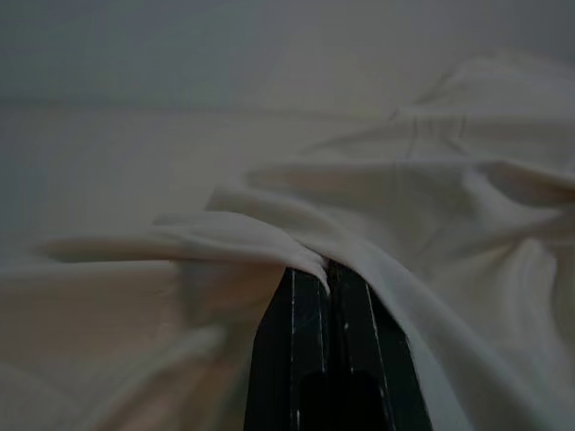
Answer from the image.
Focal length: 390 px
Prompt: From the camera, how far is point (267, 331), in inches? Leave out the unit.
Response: 3.0

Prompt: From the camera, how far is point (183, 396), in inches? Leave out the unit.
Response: 4.0

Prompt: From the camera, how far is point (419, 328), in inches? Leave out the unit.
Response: 3.6

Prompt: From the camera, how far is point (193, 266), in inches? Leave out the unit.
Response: 4.6

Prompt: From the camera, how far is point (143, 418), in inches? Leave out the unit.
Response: 3.9

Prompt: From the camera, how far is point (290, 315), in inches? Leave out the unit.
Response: 3.0

